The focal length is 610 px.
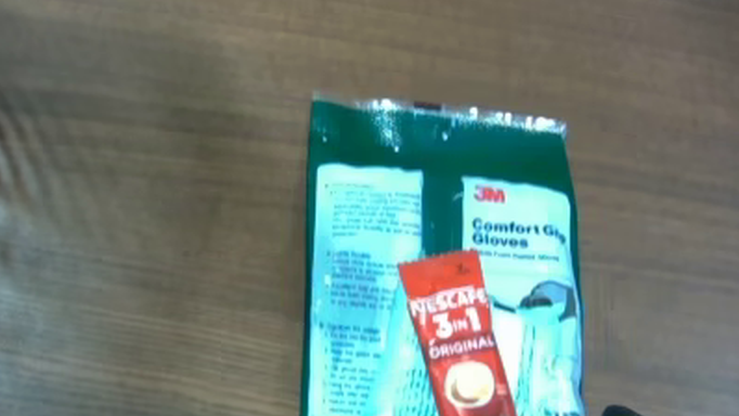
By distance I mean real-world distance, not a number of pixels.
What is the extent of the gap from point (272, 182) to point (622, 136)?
198 millimetres

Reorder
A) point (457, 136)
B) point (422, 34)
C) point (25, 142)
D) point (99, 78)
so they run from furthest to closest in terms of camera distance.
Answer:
point (422, 34) > point (457, 136) > point (99, 78) > point (25, 142)

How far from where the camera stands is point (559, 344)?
11.08 inches

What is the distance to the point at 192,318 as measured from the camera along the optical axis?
0.861 feet

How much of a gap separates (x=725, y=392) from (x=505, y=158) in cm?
15.4

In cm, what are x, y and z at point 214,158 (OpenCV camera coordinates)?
(-7.7, -2.4, 29.3)

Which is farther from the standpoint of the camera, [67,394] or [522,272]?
[522,272]

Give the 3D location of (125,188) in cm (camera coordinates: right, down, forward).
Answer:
(-11.7, -0.9, 27.6)

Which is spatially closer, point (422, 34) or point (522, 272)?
point (522, 272)

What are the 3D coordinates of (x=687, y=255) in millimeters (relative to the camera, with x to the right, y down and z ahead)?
(164, 25, 339)

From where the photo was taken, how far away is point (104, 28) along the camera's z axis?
0.304m

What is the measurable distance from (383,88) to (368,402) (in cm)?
16.7

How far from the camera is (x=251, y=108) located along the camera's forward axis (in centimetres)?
30.8

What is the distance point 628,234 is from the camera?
0.334 metres

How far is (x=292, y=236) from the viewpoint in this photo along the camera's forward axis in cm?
28.8

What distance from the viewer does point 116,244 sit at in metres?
0.266

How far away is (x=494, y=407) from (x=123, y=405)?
15.1 centimetres

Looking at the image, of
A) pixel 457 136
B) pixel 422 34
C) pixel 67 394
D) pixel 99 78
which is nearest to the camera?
pixel 67 394

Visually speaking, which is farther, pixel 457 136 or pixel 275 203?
pixel 457 136

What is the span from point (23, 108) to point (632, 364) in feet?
1.058

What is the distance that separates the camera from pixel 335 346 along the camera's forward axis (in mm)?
260

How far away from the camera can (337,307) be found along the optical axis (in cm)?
26.7

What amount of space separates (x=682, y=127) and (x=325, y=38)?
208mm
